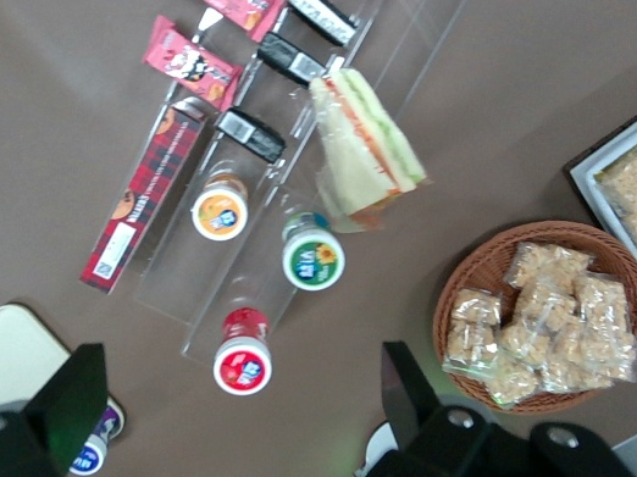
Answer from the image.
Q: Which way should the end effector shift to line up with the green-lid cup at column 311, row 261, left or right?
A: right
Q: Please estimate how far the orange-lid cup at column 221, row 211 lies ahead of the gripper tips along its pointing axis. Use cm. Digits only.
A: 32.2
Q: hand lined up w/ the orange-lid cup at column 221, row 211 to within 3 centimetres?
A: no
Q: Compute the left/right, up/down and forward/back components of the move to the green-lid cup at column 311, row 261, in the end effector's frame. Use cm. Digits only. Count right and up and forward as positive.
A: [3.9, -5.0, 26.6]
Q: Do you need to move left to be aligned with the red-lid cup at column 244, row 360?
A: yes
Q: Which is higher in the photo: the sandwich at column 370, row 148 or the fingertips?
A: the sandwich at column 370, row 148
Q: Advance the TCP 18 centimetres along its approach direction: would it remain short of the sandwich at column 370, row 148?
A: yes
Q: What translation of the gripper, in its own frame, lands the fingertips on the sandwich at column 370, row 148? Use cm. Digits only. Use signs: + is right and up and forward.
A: [8.9, 5.2, 26.4]
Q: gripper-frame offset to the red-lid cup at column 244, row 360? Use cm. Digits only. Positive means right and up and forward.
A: [-2.3, -15.1, 27.6]
